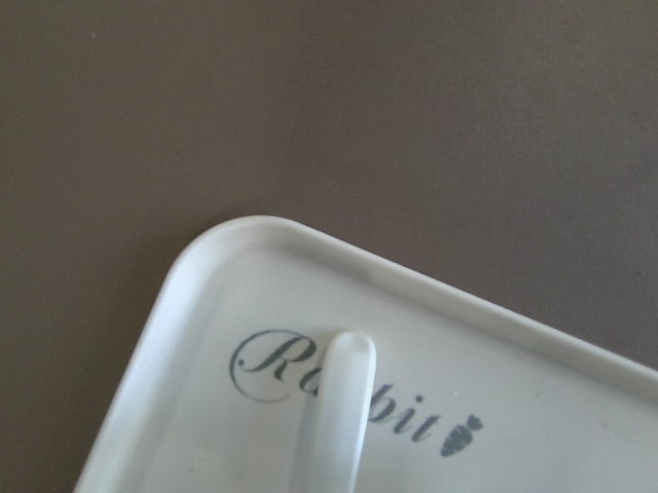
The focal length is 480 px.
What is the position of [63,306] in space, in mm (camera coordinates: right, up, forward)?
(-101, -23, 179)

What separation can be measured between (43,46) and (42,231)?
74mm

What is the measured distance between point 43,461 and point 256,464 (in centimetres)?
8.1

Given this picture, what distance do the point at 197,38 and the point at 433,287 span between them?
129 mm

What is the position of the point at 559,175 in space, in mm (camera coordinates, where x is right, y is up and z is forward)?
(80, 25, 167)

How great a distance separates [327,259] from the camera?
16.6 cm

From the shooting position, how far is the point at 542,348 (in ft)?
0.521

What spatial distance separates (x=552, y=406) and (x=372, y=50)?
0.140 meters

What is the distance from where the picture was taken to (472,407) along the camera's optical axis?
6.35 inches

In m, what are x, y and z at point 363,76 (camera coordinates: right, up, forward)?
(0.012, 0.062, 0.176)

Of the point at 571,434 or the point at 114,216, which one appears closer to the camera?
the point at 571,434

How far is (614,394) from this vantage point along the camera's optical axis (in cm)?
15.7

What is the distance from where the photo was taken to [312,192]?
174 millimetres

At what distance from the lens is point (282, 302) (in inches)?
6.68

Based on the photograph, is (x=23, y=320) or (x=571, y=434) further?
(x=23, y=320)

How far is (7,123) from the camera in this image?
18.7cm

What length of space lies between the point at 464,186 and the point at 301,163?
59 mm

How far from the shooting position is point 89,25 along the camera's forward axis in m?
0.187

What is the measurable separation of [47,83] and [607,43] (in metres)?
0.211

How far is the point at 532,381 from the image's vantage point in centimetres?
16.0
